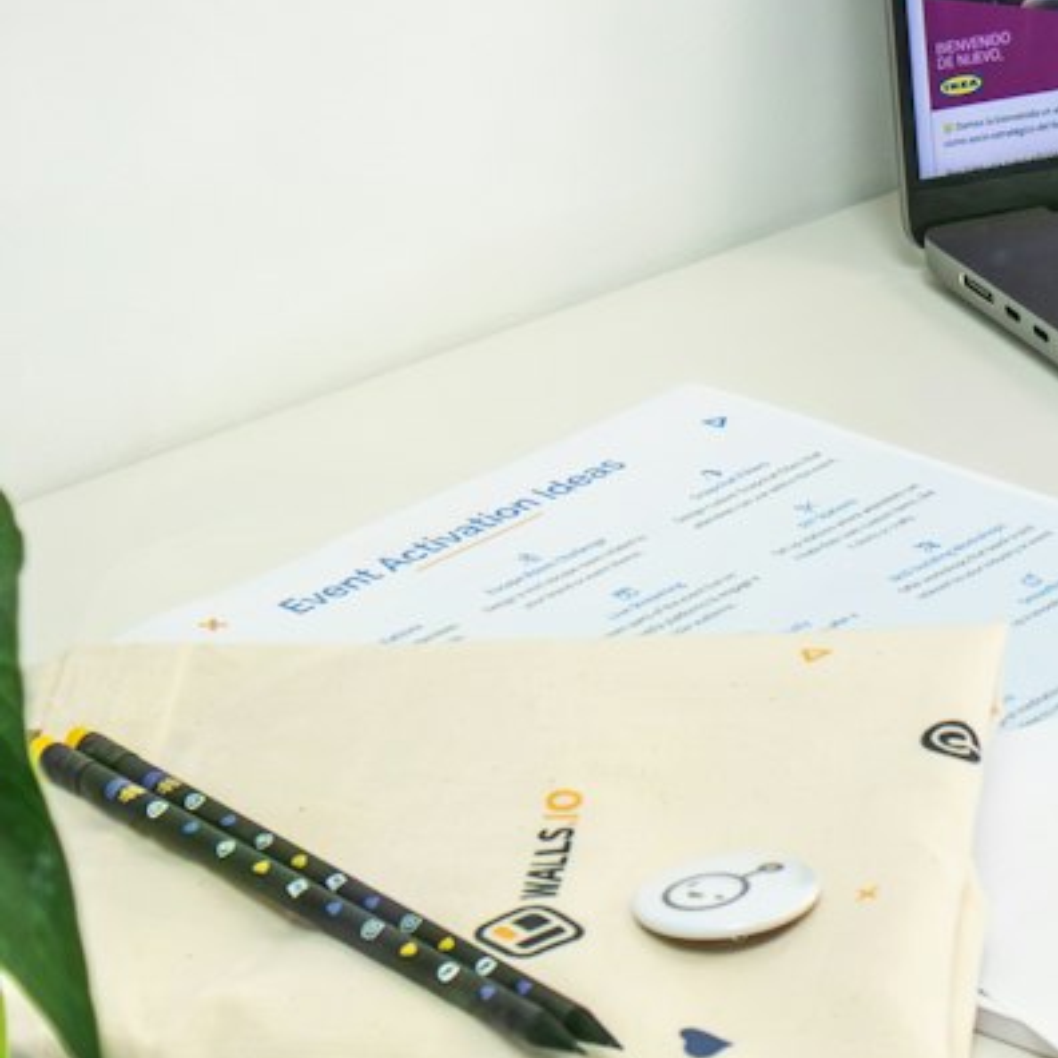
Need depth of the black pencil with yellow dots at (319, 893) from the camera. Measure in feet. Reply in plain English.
As far as I can tell, the black pencil with yellow dots at (319, 893) is 4.1 feet from the camera.
